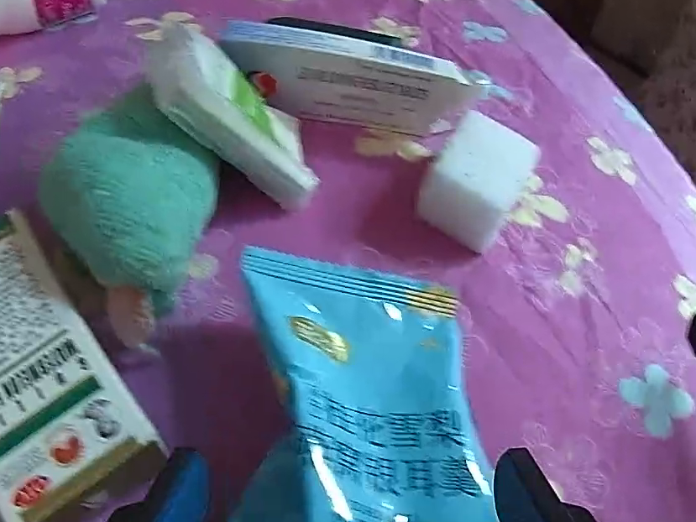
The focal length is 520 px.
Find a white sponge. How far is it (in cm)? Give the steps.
Location: (479, 180)
Opposite edges: (436, 156), (516, 205)
Apparent size = √((516 - 436)² + (205 - 156)²) = 94 px
True size ≈ 3.8 cm
Distance from the camera = focal length · true size / apparent size = 520 · 3.8 / 94 = 21.0 cm
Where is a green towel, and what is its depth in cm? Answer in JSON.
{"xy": [131, 201], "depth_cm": 13.6}
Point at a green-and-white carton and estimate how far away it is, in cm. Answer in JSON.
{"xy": [30, 378], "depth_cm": 12.6}
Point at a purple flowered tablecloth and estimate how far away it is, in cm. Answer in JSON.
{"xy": [601, 268], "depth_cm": 22.8}
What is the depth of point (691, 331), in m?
0.14
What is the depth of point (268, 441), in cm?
15.9
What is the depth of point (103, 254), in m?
0.13
